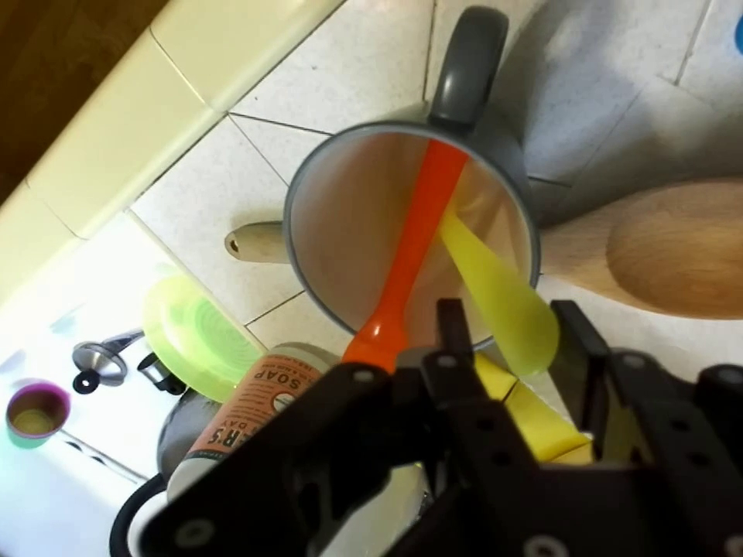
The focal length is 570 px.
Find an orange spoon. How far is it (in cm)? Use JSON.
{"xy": [377, 345], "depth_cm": 22.8}
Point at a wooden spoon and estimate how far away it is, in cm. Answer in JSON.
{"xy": [703, 248], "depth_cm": 25.0}
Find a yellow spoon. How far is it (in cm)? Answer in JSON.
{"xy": [518, 316], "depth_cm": 16.4}
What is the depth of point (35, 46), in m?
1.491
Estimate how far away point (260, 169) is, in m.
0.326
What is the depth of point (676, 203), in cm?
24.7
